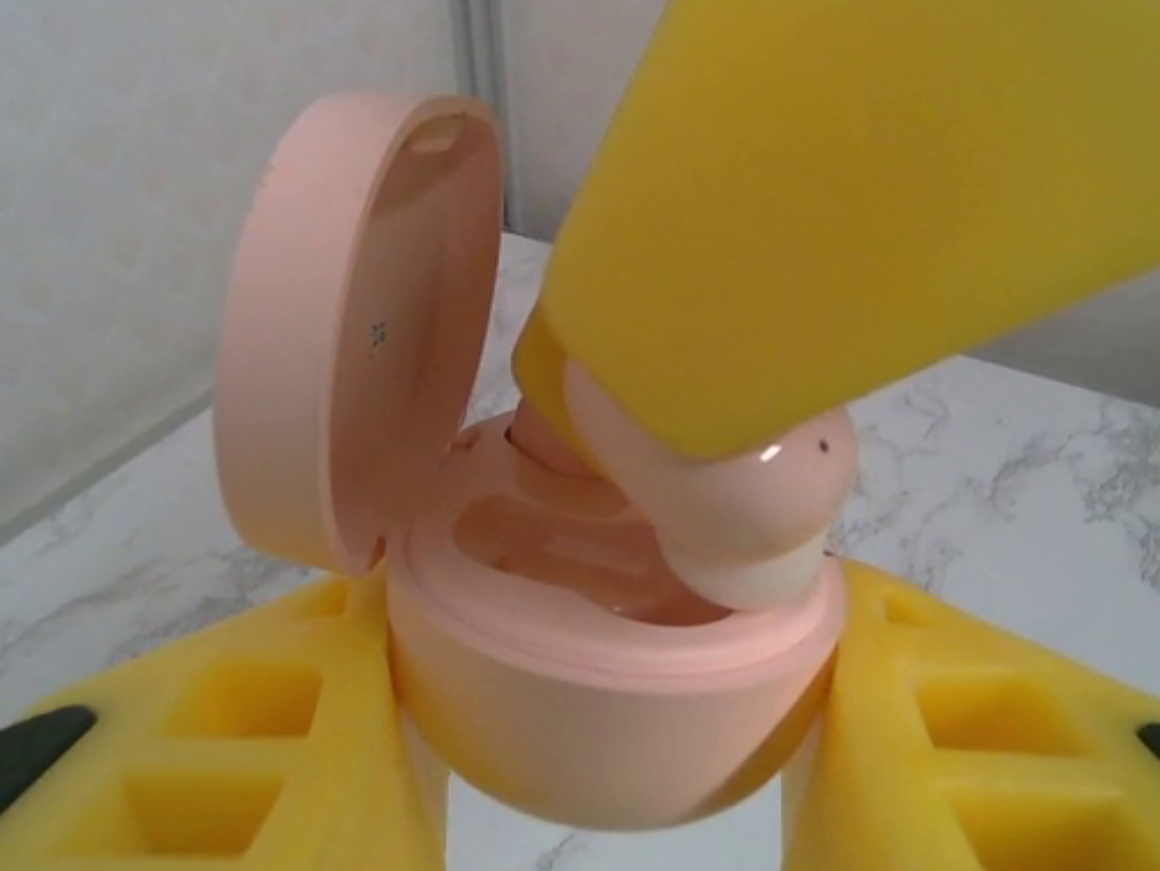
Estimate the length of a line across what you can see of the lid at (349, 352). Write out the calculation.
Actual size ≈ 3.5 cm
Endpoints: (314, 564), (392, 97)
Size in the image = √((392 - 314)² + (564 - 97)²) = 473 px
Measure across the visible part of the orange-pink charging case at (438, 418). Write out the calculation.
Actual size ≈ 5.6 cm
Endpoints: (262, 188), (731, 801)
Size in the image = √((731 - 262)² + (801 - 188)²) = 772 px
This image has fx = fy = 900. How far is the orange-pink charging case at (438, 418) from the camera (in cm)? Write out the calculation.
Distance from the camera = focal length · actual size / size in the image = 900 · 5.6 / 772 = 6.5 cm
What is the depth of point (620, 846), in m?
0.39
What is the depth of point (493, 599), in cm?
6.6
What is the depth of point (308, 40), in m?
0.68
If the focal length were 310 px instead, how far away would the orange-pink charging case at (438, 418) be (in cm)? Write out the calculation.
Distance from the camera = focal length · actual size / size in the image = 310 · 5.6 / 772 = 2.2 cm
